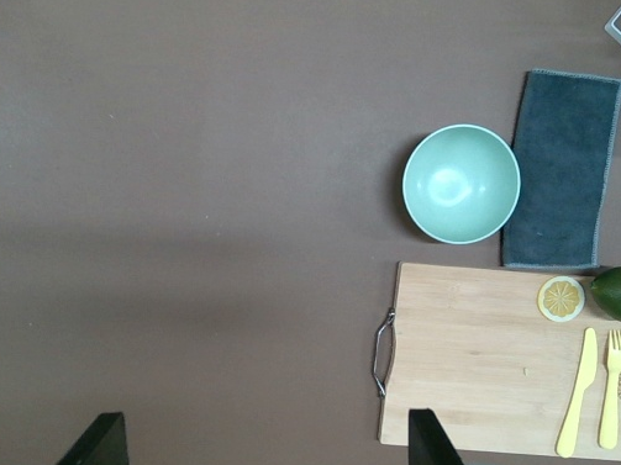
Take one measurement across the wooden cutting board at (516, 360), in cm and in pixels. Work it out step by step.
Physical size ~ 23.4 cm
Edge pixels: (510, 451), (522, 273)
Apparent size = sqrt((522 - 510)**2 + (451 - 273)**2) = 178 px
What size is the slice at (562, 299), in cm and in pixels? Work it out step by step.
Physical size ~ 6.0 cm
Edge pixels: (537, 299), (584, 299)
Apparent size = 584 - 537 = 47 px
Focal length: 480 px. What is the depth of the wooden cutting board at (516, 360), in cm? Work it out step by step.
Distance = focal length * physical size / apparent size = 480 * 23.4 / 178 = 63.1 cm
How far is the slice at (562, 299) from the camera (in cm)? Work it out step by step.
Distance = focal length * physical size / apparent size = 480 * 6.0 / 47 = 61.3 cm
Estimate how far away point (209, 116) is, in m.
0.568
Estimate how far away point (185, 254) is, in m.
0.586
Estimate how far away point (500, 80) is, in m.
0.571
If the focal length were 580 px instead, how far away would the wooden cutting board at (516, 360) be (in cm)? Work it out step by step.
Distance = focal length * physical size / apparent size = 580 * 23.4 / 178 = 76.2 cm
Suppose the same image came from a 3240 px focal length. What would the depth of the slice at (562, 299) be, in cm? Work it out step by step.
Distance = focal length * physical size / apparent size = 3240 * 6.0 / 47 = 413.6 cm
